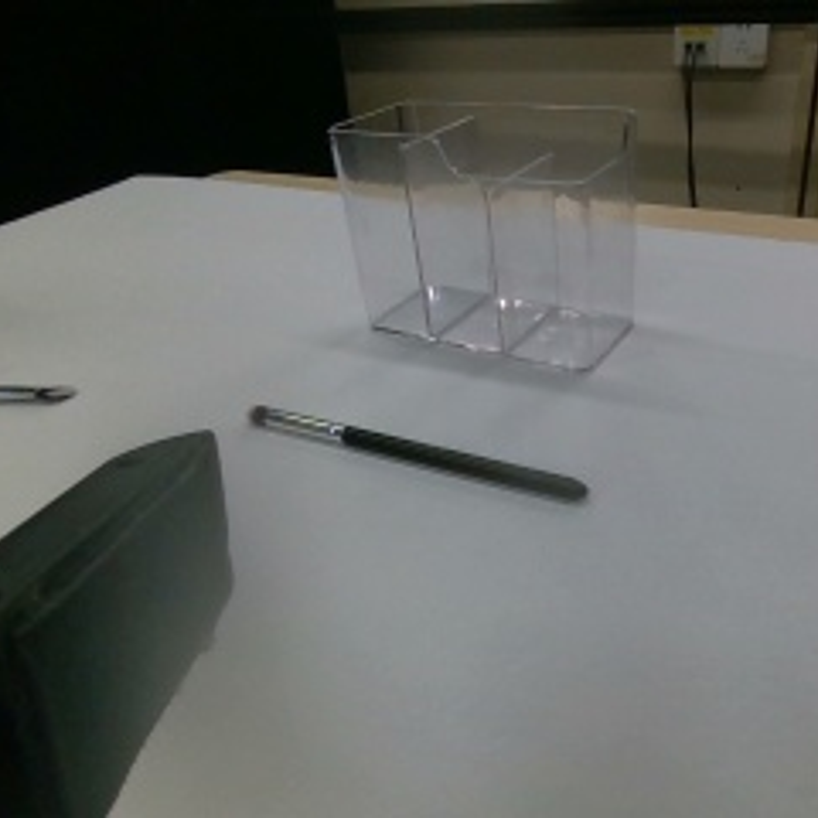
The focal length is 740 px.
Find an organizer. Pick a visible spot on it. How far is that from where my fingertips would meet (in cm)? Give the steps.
Where the fingertips would meet: pixel (572, 450), depth ≈ 11.2 cm
Organizer: pixel (482, 185), depth ≈ 30.0 cm
Ahead = object depth - fingertip depth = 30.0 - 11.2 = 18.8 cm
Right of the fingertips ≈ -2.2 cm
Down from the fingertips ≈ -9.6 cm
Total distance = sqrt(ahead^2 + right^2 + down^2) = sqrt(18.8^2 + (-2.2)^2 + (-9.6)^2) = 21.2 cm
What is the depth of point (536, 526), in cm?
24.9
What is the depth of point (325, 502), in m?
0.27
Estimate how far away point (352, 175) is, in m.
0.34
